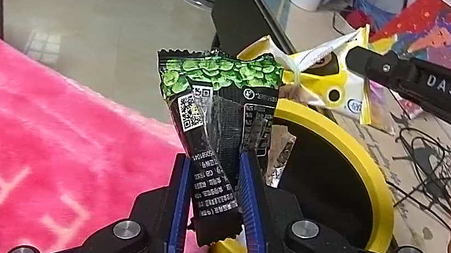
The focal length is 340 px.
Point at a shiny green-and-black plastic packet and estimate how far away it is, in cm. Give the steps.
Pixel: (219, 98)
Opposite edges: (221, 52), (221, 239)
Apparent size = 239 - 52 = 187 px
Actual size ≈ 6.9 cm
Distance from the camera = focal length * actual size / apparent size = 340 * 6.9 / 187 = 12.5 cm
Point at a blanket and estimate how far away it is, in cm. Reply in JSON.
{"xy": [49, 161], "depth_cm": 22.5}
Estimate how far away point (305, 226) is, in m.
0.076
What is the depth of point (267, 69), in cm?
12.9
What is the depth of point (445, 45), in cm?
72.7
